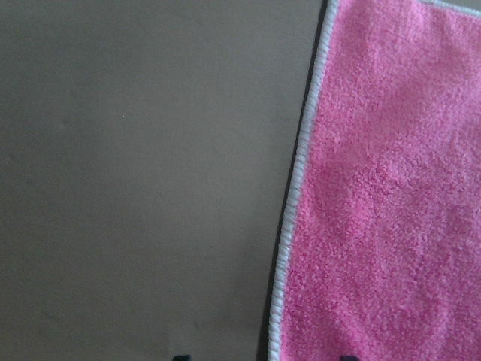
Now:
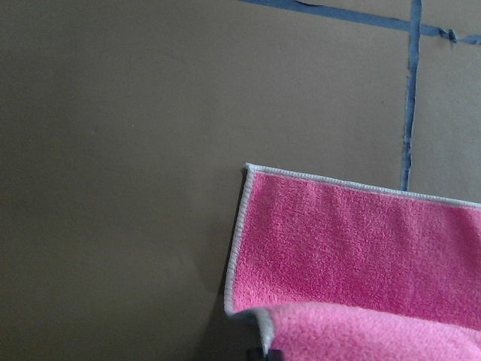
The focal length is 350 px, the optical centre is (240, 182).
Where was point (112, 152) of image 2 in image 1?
[89, 156]
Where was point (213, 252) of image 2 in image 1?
[246, 313]
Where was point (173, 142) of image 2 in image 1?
[183, 141]
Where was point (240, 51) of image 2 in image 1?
[282, 10]
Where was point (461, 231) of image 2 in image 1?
out of view
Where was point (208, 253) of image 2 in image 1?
[239, 315]
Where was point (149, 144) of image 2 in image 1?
[146, 144]
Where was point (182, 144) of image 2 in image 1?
[197, 145]
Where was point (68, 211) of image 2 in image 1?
[16, 250]
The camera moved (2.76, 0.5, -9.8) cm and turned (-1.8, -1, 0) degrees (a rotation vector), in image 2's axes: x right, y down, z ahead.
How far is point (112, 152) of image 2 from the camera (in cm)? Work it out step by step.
Match in image 1: (89, 156)
Lens distortion: small
With the camera's turn undone = (89, 156) rotated by (1.8, 1, 0) degrees = (96, 145)
Parallax in x = 96 - 112 = -16 px
Pixels from centre = 96 - 240 = -144 px
Depth = (focal length · move right - pixels from centre · move ahead) / parallax = (350 · 2.76 - (-144) · (-9.8)) / (-16) = (966 - 1411.2) / (-16) = -445.2 / (-16) = 27.8 cm
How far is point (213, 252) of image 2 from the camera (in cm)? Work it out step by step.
Match in image 1: (246, 313)
Lens distortion: small
With the camera's turn undone = (246, 313) rotated by (1.8, 1, 0) degrees = (252, 301)
Parallax in y = 301 - 252 = 49 px
Pixels from centre = 301 - 182 = 119 px
Depth = (focal length · move down - pixels from centre · move ahead) / parallax = (350 · 0.5 - 119 · (-9.8)) / 49 = (175 - (-1166.2)) / 49 = 1341.2 / 49 = 27.4 cm
